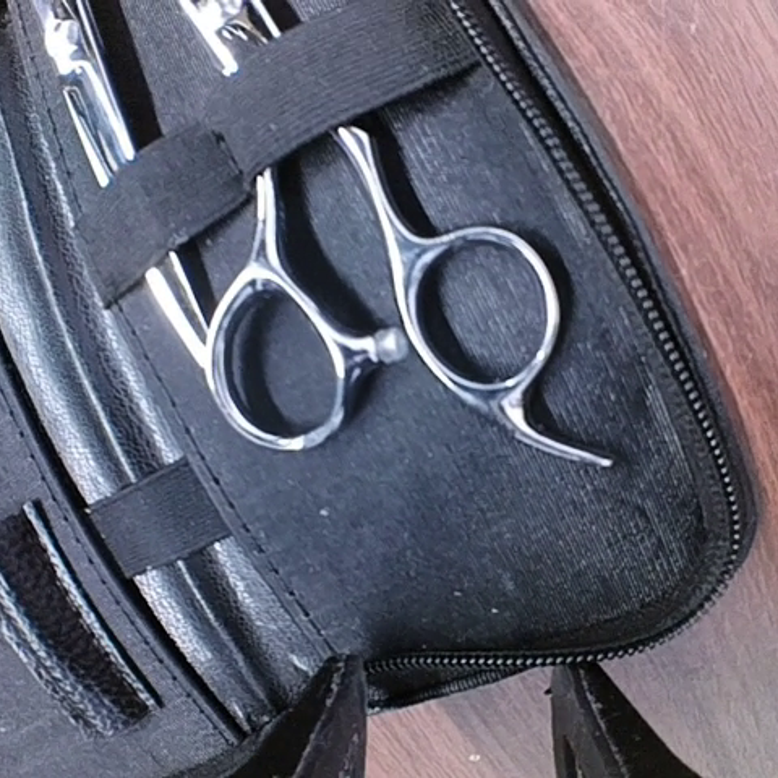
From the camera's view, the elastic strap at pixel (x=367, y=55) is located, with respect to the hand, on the left.
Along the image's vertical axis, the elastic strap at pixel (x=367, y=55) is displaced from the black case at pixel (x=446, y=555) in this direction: up.
